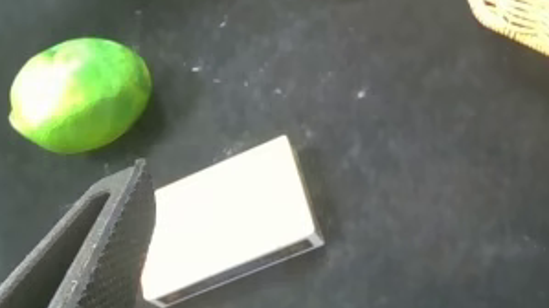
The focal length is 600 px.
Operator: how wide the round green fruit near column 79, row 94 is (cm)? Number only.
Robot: 8.0
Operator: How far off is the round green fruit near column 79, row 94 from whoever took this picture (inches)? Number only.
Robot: 13.3
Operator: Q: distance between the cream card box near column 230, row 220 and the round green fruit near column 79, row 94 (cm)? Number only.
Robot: 11.7
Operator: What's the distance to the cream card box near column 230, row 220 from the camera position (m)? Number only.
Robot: 0.312
